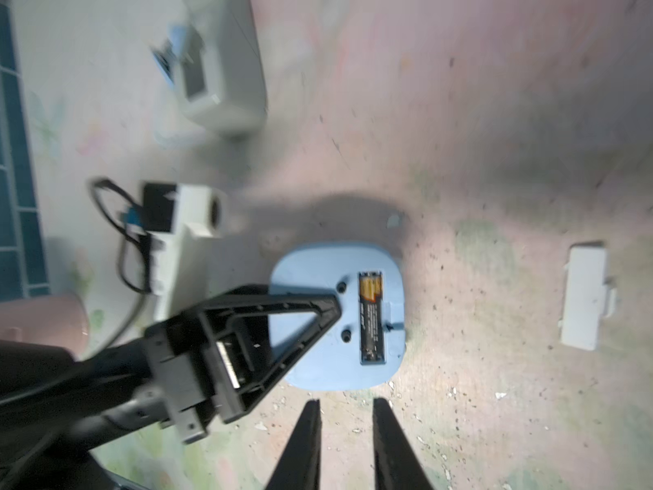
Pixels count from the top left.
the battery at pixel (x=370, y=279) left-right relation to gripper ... Right
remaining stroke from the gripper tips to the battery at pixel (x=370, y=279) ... 8.8 centimeters
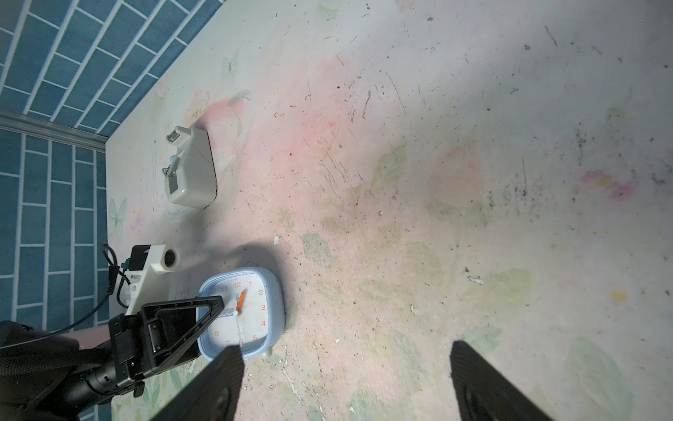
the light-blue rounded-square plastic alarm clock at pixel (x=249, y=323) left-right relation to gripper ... Left
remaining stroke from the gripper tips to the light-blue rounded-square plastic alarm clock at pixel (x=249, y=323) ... 15.8 centimeters
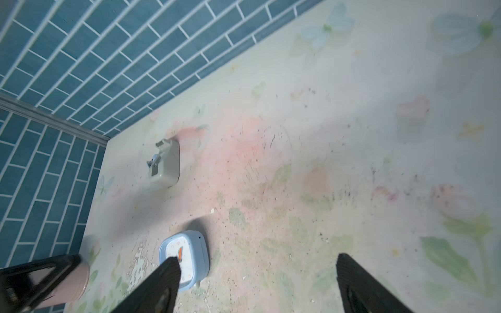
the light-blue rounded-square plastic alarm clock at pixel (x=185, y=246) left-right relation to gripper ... Left
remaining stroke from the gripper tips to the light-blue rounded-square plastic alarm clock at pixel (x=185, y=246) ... 16.8 centimeters
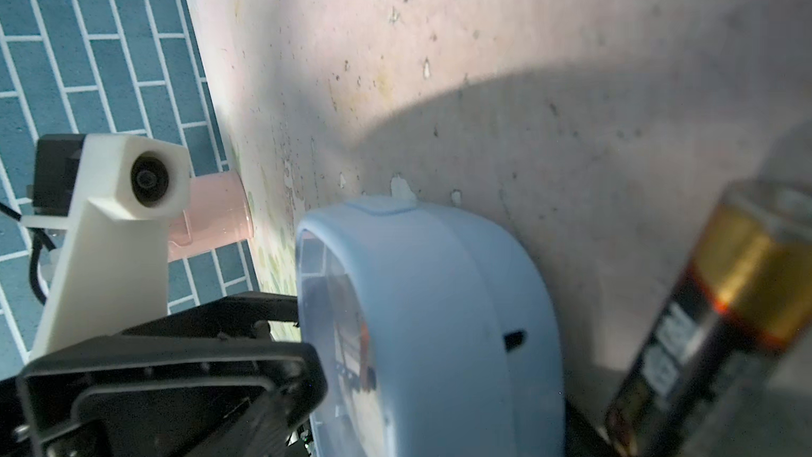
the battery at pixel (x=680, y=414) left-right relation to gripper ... Right
